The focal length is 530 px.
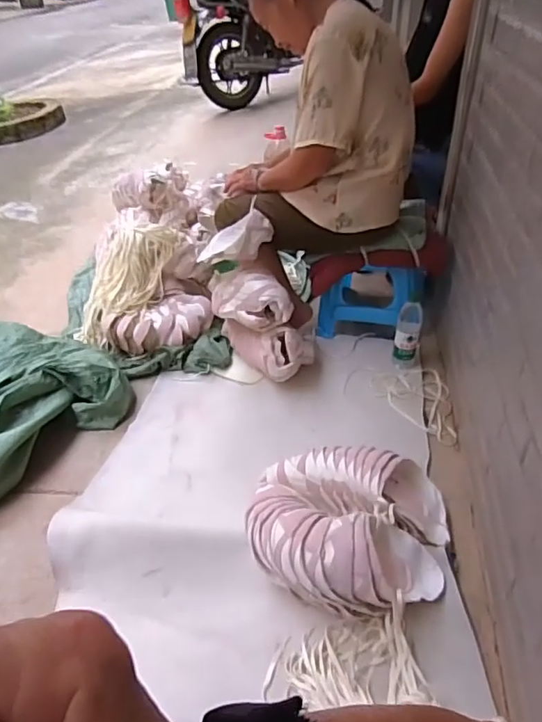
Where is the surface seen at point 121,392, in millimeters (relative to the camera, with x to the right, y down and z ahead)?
(-427, 101, 1471)

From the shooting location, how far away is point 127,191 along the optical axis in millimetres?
2193

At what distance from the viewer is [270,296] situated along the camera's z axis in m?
1.392

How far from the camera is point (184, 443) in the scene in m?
1.368

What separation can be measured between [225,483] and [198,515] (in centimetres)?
12.8

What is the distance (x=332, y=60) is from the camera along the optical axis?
1259mm

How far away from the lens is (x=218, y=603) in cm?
100.6

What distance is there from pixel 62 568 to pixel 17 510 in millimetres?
261

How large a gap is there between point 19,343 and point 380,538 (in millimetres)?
1168

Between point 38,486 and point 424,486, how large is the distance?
925 mm

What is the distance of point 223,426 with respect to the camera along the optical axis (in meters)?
1.421

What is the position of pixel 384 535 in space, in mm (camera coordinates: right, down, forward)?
(208, 333, 971)

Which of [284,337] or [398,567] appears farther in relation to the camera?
[284,337]

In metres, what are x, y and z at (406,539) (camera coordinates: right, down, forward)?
(0.256, 0.350, 0.997)

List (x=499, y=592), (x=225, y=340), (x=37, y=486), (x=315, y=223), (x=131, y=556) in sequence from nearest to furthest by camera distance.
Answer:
(x=499, y=592) < (x=131, y=556) < (x=37, y=486) < (x=315, y=223) < (x=225, y=340)

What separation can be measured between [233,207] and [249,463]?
74.3 centimetres

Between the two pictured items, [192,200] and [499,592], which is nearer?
[499,592]

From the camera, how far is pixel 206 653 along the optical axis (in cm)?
92.3

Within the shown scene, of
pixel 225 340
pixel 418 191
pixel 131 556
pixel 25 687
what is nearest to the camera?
pixel 25 687

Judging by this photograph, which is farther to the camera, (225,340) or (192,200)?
(192,200)

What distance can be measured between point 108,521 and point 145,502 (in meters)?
0.097

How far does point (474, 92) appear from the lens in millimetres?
1450

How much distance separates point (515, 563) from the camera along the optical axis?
839 mm
